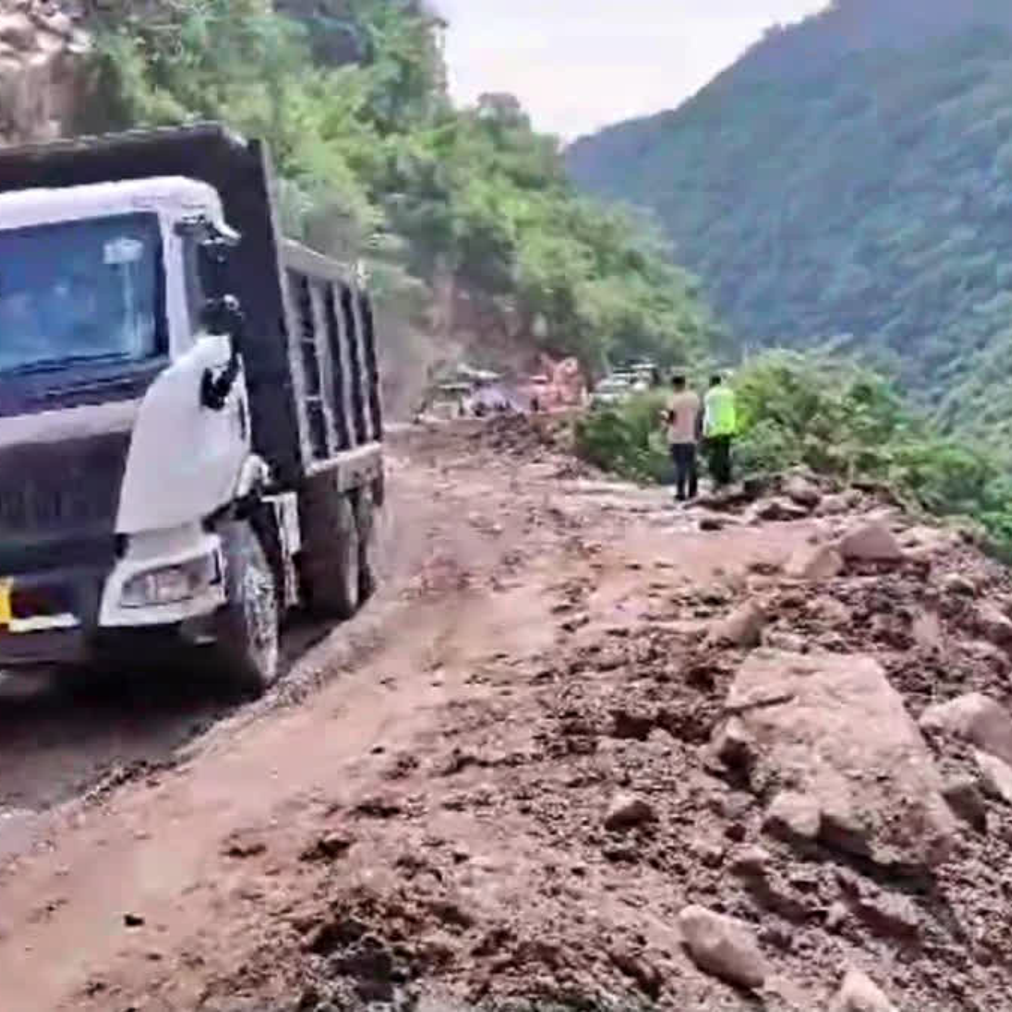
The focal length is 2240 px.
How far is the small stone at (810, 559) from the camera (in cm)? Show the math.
Opposite edges: (784, 566), (843, 559)
Physical size ≈ 34.7 cm
Size in the image = √((843 − 784)² + (566 − 559)²) = 59 px
Depth = focal length × physical size / size in the image = 2240 × 34.7 / 59 = 1317.4 cm
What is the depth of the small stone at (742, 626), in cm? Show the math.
Opposite edges: (717, 644), (764, 605)
Physical size ≈ 29.5 cm
Size in the image = √((764 − 717)² + (644 − 605)²) = 61 px
Depth = focal length × physical size / size in the image = 2240 × 29.5 / 61 = 1083.3 cm
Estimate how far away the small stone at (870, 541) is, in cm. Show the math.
Opposite edges: (837, 545), (902, 547)
Physical size ≈ 39.0 cm
Size in the image = √((902 − 837)² + (547 − 545)²) = 65 px
Depth = focal length × physical size / size in the image = 2240 × 39.0 / 65 = 1344.0 cm
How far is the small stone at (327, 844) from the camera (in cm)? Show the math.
Opposite edges: (300, 858), (353, 838)
Physical size ≈ 19.1 cm
Size in the image = √((353 − 300)² + (858 − 838)²) = 57 px
Depth = focal length × physical size / size in the image = 2240 × 19.1 / 57 = 750.6 cm
